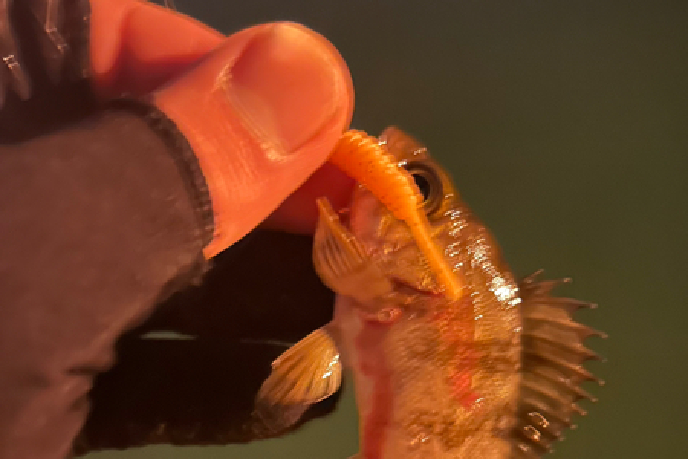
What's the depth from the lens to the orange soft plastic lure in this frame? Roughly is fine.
Depth: 10 cm.
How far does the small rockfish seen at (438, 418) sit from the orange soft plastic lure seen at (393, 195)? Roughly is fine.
I'd say 3 cm.
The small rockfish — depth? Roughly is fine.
It's about 11 cm away.
